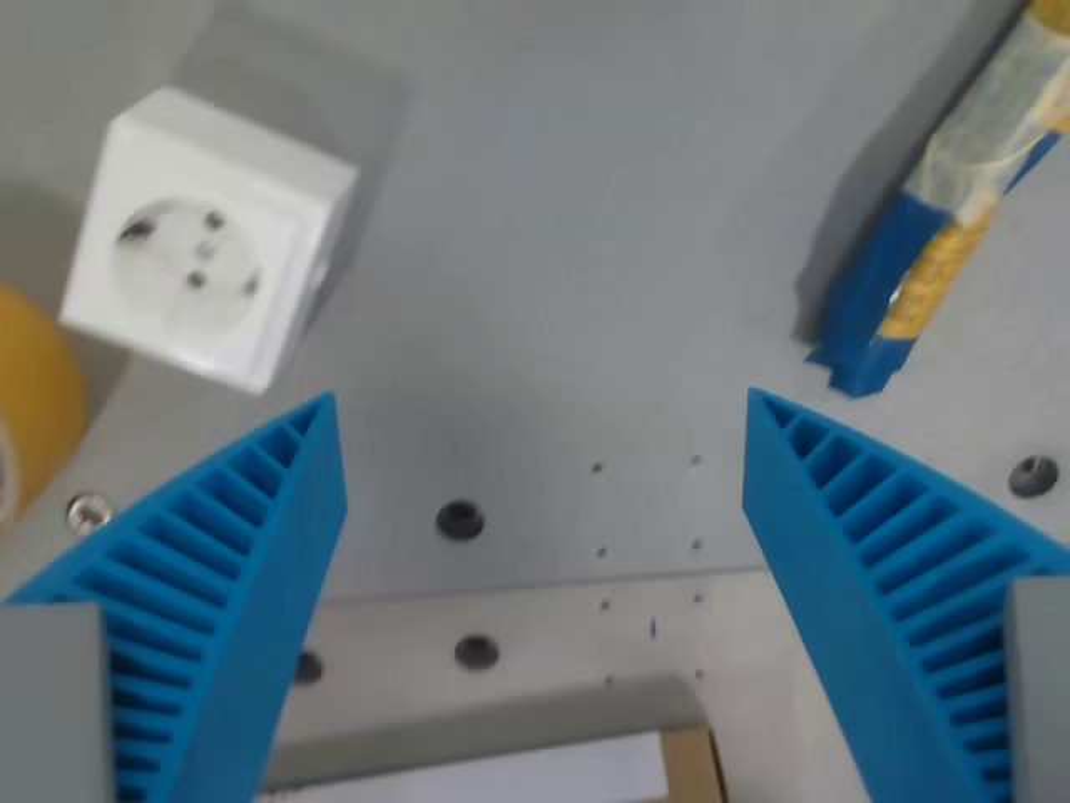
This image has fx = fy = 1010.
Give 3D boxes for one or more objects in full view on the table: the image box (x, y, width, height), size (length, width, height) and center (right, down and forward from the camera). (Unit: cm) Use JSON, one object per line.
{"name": "white power socket", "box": [60, 89, 298, 304], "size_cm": [6.4, 6.4, 5.1], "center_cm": [-9.4, -4.9, 30.6]}

